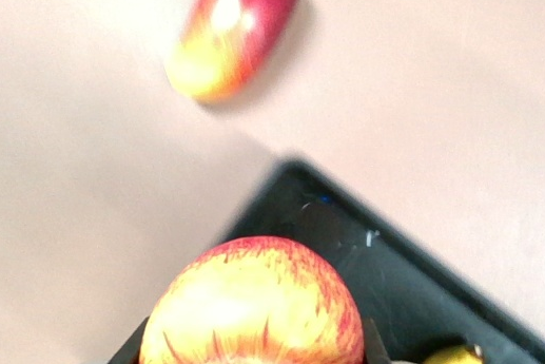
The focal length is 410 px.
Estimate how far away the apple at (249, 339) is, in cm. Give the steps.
True span ≈ 6.5 cm
Opposite edges: (142, 339), (364, 339)
Span in pixels = 364 − 142 = 222 px
Distance = focal length × true span / span in pixels = 410 × 6.5 / 222 = 12.0 cm
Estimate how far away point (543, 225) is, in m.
0.306
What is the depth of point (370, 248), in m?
0.324
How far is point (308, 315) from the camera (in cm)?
11.2
